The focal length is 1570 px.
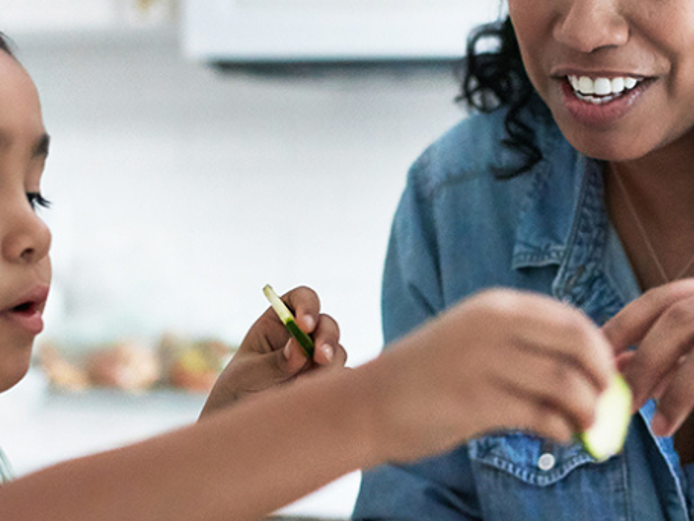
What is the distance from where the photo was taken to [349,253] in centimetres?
318

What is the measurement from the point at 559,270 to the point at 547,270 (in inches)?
0.5

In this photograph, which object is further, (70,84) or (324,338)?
(70,84)

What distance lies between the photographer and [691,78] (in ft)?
4.18

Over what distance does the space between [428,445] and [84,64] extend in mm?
2721

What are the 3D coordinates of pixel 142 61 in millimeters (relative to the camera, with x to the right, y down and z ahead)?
(-427, -415, 3321)

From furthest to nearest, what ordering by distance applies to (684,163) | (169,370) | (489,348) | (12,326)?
(169,370)
(684,163)
(12,326)
(489,348)

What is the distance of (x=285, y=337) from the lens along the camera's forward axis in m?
1.22

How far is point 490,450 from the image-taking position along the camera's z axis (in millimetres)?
1390

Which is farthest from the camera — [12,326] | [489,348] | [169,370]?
[169,370]

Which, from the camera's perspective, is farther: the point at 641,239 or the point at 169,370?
the point at 169,370

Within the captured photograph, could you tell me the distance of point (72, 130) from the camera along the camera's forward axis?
338 cm

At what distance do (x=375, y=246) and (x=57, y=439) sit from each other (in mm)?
749

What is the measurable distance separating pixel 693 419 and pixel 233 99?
6.50 feet

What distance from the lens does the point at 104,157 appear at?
3364 mm

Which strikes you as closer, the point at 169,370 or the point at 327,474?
the point at 327,474

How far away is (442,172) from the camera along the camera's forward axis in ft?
5.01

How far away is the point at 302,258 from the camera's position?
3220 millimetres

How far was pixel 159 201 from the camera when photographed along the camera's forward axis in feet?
10.9

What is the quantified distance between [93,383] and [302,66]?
2.53 feet

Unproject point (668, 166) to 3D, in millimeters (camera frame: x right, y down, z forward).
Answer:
(302, -88, 1467)

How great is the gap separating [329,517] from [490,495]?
109 centimetres

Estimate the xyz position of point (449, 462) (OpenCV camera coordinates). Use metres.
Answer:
(0.09, 0.18, 1.42)
